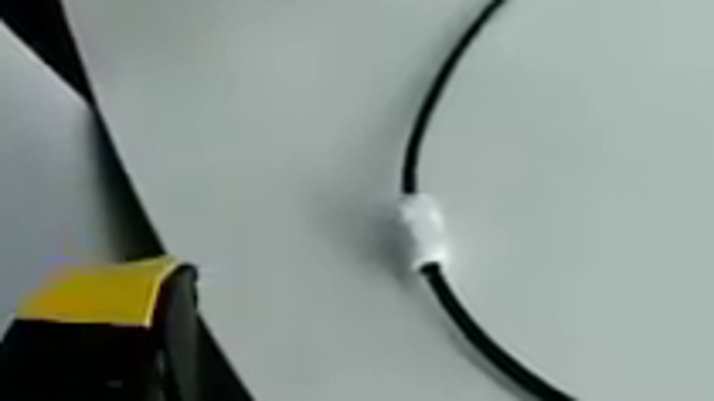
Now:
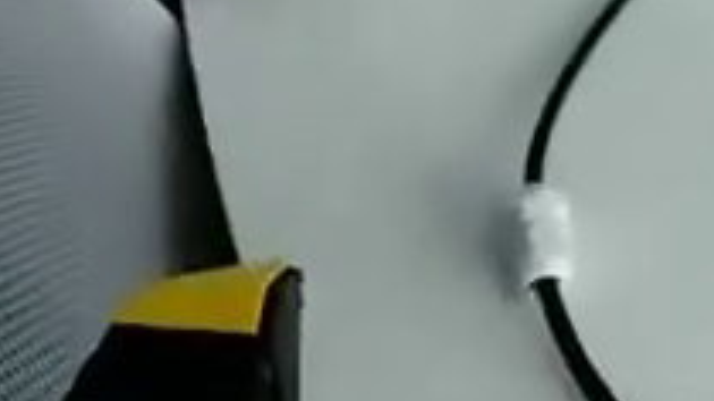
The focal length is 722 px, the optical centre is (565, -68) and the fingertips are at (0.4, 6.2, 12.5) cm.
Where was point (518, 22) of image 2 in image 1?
[381, 65]
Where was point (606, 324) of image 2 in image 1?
[483, 293]
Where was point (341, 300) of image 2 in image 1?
[269, 300]
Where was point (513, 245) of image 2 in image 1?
[400, 242]
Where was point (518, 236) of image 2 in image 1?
[403, 235]
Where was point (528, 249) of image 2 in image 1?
[412, 244]
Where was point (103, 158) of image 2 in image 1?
[56, 225]
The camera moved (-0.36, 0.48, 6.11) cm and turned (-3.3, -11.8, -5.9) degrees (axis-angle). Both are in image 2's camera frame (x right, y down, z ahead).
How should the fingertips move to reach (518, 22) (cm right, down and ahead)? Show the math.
Match in image 1: (381, 65)
Lens distortion: too large to triangulate
Depth by eye ≈ 31.7 cm
Right of the camera = (x - centre x) · depth / focal length = (518 - 565) · 31.7 / 722 = -2.1 cm
Down from the camera = (y - centre y) · depth / focal length = (22 - (-68)) · 31.7 / 722 = 4.0 cm
From the fingertips = (right, down, depth) - fingertips = (-2.1, 4.0, 31.7) - (0.4, 6.2, 12.5) = (-2.5, -2.2, 19.2) cm
Between the fingers? no
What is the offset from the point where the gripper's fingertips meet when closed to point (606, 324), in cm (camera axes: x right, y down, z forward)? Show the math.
Match in image 1: (483, 293)
Lens distortion: large, but it has little effect on this depth
Without the rotation = (483, 293) rotated by (3.3, 11.8, 5.9) degrees = (599, 238)
Disparity in y = 238 - 324 = -86 px
Pixels from centre = 238 - (-68) = 306 px
Depth = (focal length · move down - pixels from centre · move ahead) / disparity = (722 · 0.48 - 306 · 6.11) / (-86) = (346.56 - 1869.66) / (-86) = -1523.1 / (-86) = 17.7 cm
Right of the camera ≈ 1.1 cm
Down from the camera ≈ 10.8 cm
From the fingertips = (right, down, depth) - fingertips = (1.1, 10.8, 17.7) - (0.4, 6.2, 12.5) = (0.7, 4.6, 5.2) cm
Between the fingers? no
